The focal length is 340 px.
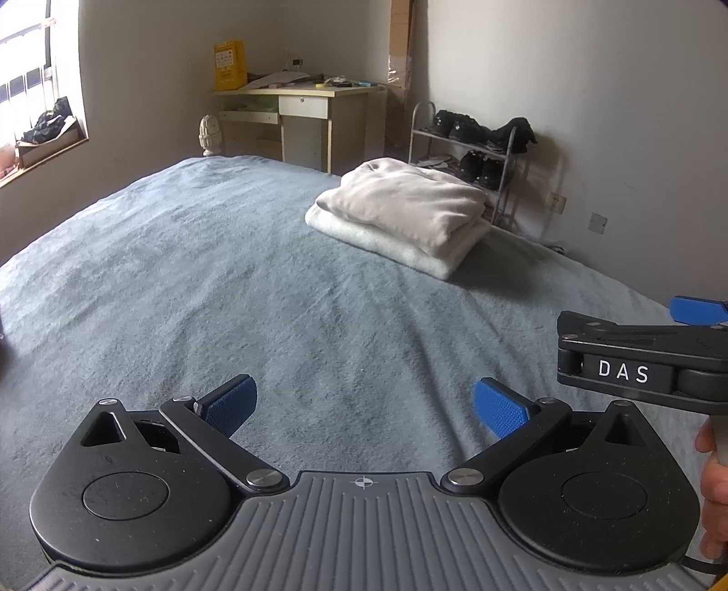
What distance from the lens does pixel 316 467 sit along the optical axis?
301 millimetres

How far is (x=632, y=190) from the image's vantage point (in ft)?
3.62

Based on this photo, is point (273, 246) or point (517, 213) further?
point (517, 213)

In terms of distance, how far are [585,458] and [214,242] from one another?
0.64m

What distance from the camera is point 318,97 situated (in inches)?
47.69

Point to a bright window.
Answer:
(27, 82)

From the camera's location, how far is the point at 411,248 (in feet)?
1.73

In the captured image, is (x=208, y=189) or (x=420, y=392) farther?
(x=208, y=189)

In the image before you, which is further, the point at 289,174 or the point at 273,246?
the point at 289,174

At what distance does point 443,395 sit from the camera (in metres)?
0.37

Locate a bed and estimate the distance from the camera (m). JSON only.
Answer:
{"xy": [205, 282], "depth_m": 0.495}

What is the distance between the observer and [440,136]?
4.216ft

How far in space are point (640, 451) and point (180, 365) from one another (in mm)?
440

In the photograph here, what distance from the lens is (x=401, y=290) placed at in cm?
50.2

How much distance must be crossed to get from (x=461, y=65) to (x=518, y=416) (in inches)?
63.68

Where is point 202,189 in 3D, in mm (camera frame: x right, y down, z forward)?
(-423, -286, 779)

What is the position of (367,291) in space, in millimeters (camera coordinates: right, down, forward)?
(3, -12, 493)

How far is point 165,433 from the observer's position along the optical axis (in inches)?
3.21

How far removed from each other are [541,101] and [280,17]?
1514 millimetres
